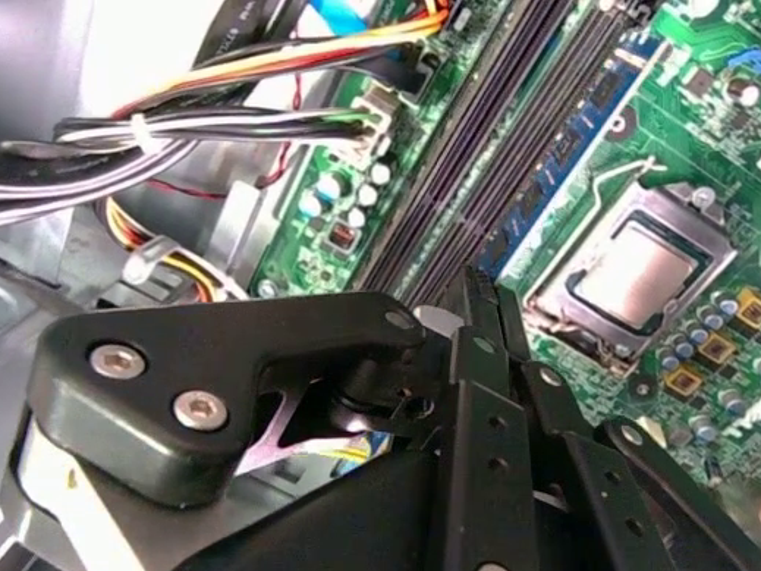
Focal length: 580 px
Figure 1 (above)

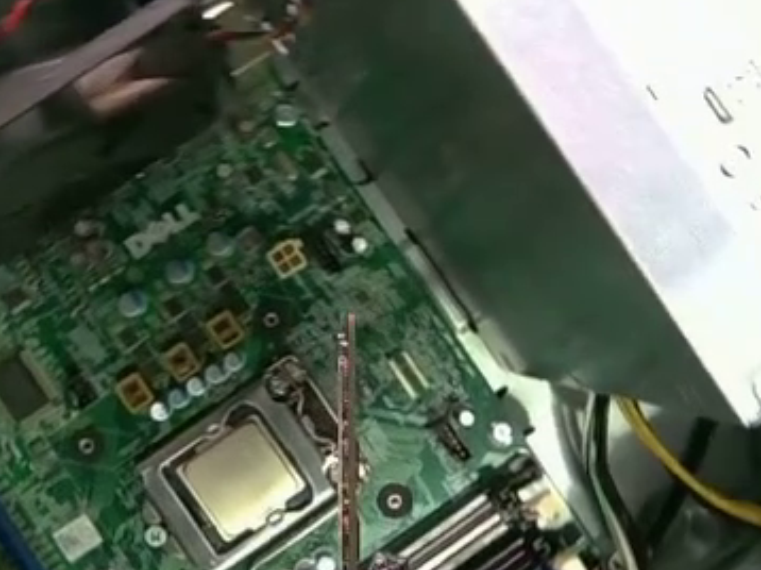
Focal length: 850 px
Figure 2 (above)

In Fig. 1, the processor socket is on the right.
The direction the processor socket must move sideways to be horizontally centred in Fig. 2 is right.
